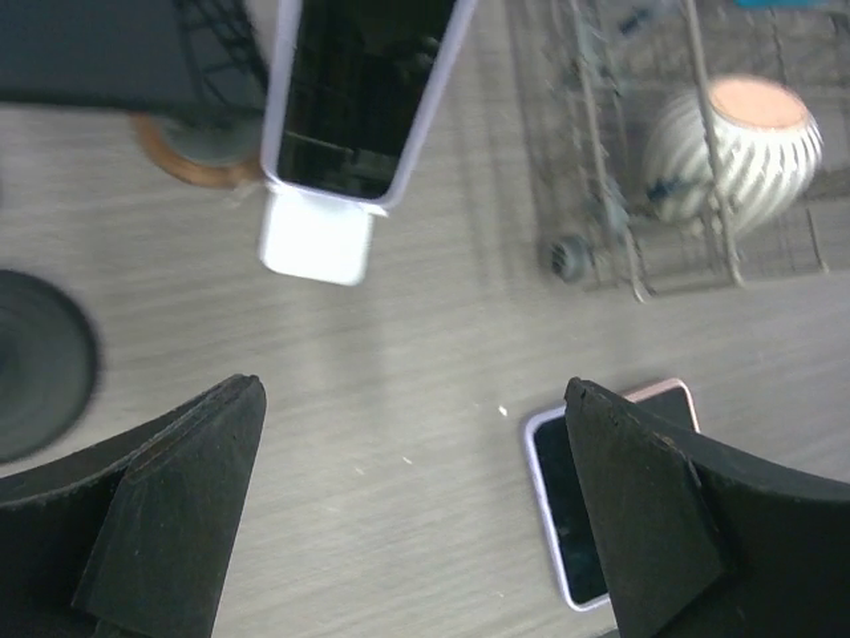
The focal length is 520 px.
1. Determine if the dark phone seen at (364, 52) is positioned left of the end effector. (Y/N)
Y
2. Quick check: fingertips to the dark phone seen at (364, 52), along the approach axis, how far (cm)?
16.5 centimeters
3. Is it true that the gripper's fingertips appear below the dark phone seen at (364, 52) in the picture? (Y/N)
Y
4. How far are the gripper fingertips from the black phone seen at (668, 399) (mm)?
337 millimeters
